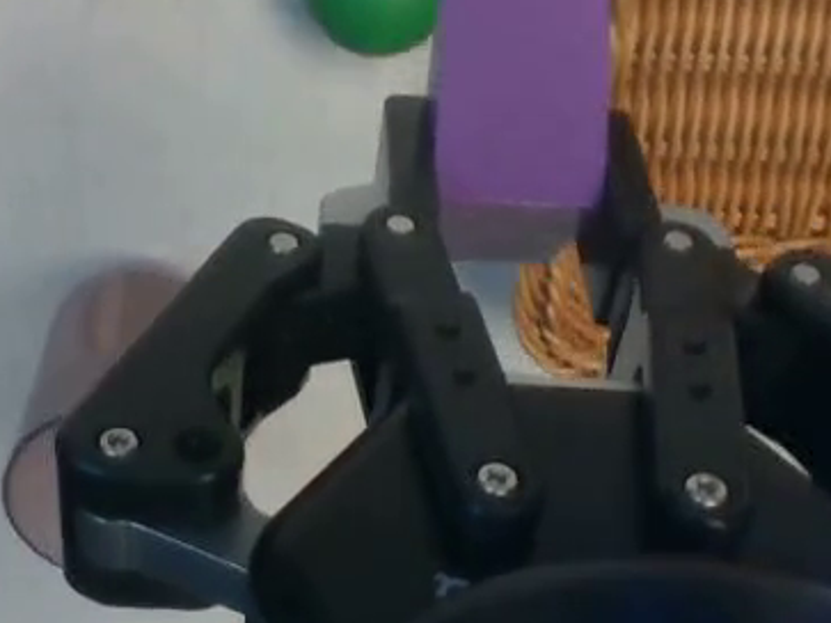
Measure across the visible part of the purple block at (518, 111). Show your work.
True size ≈ 2.6 cm
Endpoints: (436, 111), (607, 111)
Size in the image = 607 − 436 = 171 px
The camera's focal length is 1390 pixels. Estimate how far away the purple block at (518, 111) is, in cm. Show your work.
Distance = focal length × true size ÷ size in the image = 1390 × 2.6 ÷ 171 = 21.1 cm
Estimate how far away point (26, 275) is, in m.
0.491
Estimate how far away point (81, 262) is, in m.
0.487
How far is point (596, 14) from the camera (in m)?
0.215
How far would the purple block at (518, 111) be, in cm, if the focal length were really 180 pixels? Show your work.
Distance = focal length × true size ÷ size in the image = 180 × 2.6 ÷ 171 = 2.7 cm
